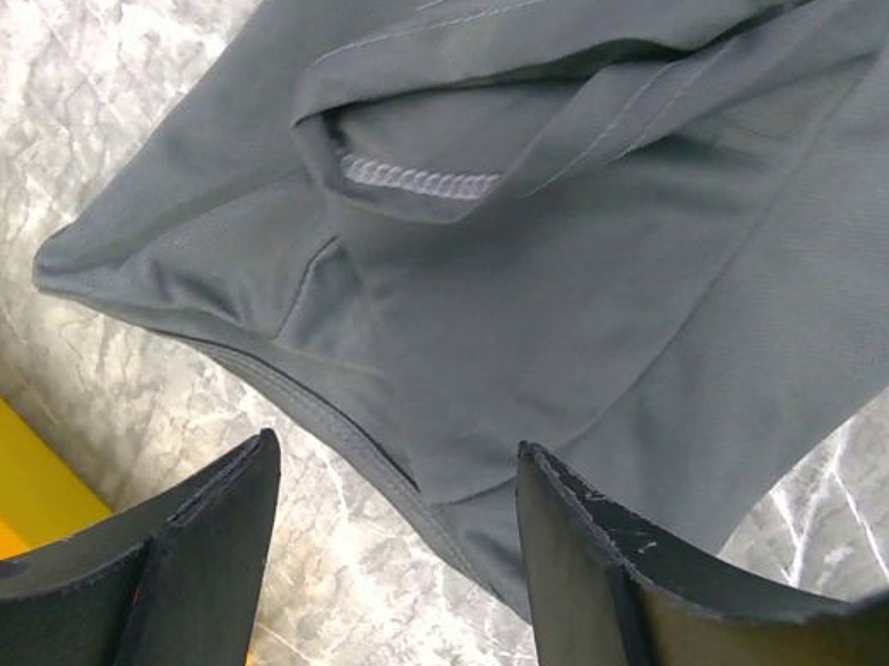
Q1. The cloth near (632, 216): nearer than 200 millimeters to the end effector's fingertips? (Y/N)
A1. Y

